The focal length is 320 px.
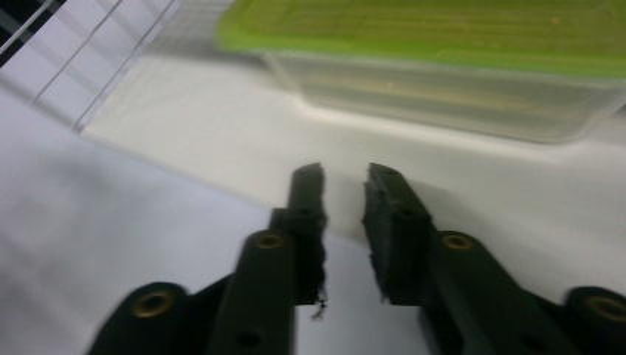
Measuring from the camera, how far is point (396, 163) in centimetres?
13.4

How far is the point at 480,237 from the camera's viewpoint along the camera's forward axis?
11.1 centimetres

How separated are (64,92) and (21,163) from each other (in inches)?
2.52

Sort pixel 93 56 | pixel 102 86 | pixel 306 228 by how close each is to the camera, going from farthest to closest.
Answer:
1. pixel 93 56
2. pixel 102 86
3. pixel 306 228

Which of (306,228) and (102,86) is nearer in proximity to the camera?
(306,228)

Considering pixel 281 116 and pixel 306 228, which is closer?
pixel 306 228

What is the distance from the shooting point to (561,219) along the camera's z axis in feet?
0.35

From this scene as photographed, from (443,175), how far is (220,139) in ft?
0.37

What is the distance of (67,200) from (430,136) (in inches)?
8.96

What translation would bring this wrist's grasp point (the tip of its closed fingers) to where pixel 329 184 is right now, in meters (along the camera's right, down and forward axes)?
(-0.001, -0.003, 0.027)

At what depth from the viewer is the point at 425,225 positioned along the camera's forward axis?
0.07 meters

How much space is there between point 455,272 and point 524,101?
101mm

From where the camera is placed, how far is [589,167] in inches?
4.34

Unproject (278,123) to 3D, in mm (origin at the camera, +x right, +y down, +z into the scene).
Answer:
(-18, -27, 165)

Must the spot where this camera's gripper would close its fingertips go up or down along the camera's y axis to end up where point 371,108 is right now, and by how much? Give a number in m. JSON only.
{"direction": "up", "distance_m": 0.039}

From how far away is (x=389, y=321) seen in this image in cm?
12.0

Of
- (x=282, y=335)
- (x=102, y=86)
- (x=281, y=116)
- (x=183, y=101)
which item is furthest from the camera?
(x=102, y=86)

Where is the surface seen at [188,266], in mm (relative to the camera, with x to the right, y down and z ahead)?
(-62, 45, 159)

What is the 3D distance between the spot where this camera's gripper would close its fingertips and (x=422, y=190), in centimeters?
3.7

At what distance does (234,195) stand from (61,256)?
121mm

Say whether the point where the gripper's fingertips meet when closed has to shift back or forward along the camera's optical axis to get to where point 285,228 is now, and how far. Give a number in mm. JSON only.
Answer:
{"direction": "back", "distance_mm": 37}

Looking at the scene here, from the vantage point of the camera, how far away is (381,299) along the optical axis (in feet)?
0.41

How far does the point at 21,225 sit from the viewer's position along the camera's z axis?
0.697ft

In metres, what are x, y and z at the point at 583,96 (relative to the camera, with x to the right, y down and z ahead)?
(0.104, -0.031, 0.122)

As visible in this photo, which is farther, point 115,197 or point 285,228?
point 115,197

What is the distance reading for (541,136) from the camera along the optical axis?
0.12 m

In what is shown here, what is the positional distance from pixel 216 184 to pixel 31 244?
0.14m
